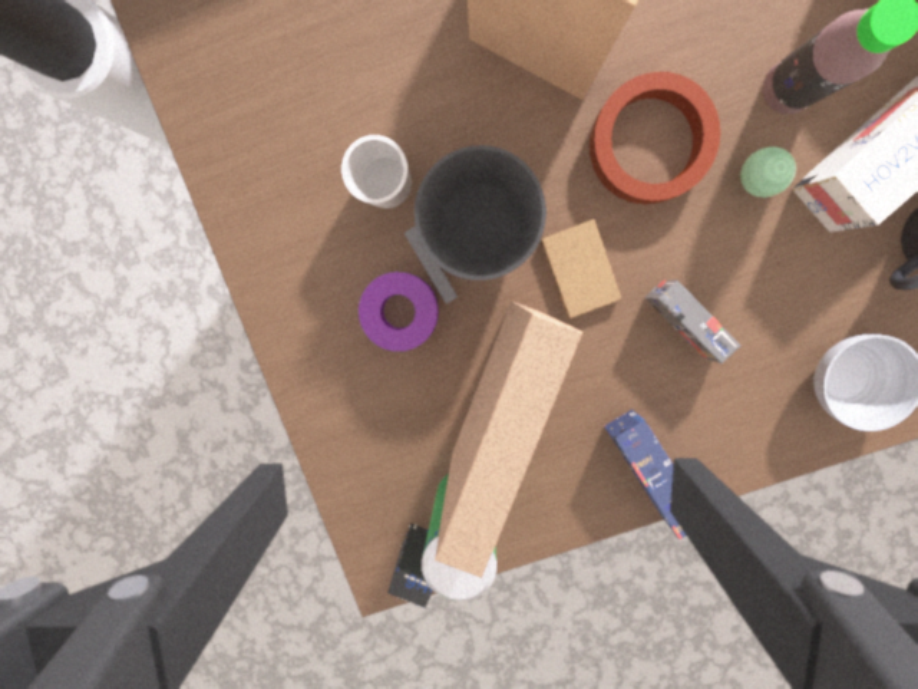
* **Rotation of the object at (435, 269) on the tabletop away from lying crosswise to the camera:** 59 deg
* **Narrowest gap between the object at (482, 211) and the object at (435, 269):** 1.2 centimetres
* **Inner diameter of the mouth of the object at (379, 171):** 4.6 centimetres
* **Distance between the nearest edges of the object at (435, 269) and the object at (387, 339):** 0.5 centimetres
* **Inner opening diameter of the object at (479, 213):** 9.3 centimetres
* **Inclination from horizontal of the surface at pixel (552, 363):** 0 deg
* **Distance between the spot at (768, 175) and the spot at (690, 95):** 9.1 centimetres
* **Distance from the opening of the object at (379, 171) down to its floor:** 4.8 centimetres
